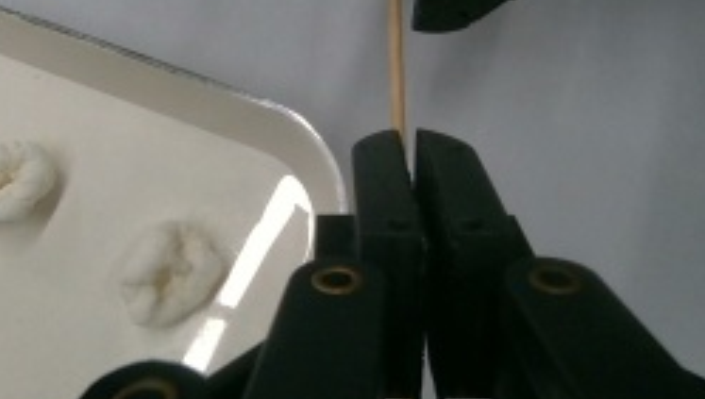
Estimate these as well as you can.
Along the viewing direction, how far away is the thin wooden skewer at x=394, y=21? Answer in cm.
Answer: about 16.5 cm
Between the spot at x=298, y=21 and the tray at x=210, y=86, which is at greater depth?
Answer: the spot at x=298, y=21
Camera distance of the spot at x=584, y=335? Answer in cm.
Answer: about 6.2 cm
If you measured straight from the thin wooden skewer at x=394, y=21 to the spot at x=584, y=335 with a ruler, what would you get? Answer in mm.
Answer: about 121 mm
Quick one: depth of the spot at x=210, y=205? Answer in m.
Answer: about 0.160 m
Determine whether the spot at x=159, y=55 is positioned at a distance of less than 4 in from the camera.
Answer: nope
